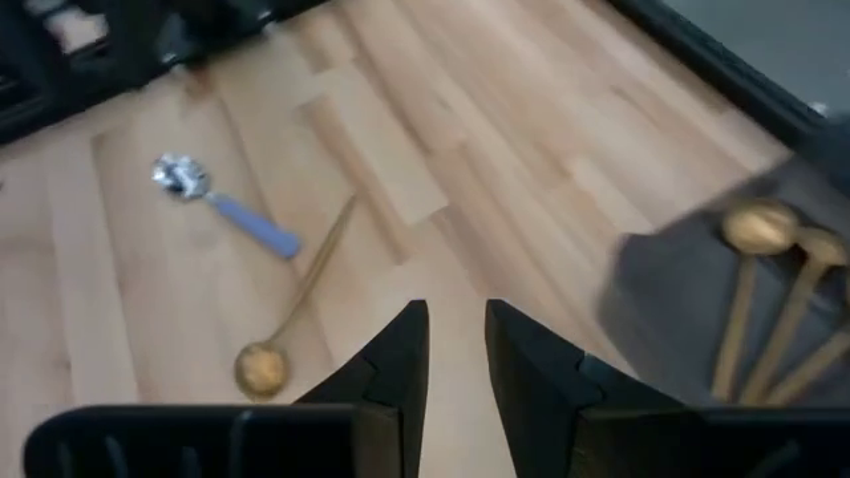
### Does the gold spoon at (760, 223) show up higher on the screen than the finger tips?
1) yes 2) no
1) yes

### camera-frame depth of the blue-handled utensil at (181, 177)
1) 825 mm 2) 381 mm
2) 381 mm

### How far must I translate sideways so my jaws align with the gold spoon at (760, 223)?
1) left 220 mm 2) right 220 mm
2) right 220 mm

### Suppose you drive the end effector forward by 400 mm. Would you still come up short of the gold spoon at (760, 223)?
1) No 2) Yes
1) No

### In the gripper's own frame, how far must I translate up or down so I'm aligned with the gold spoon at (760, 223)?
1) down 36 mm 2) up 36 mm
1) down 36 mm

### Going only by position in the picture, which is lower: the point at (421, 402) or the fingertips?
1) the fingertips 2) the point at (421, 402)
2) the point at (421, 402)

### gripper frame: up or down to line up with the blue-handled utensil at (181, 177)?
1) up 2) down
2) down

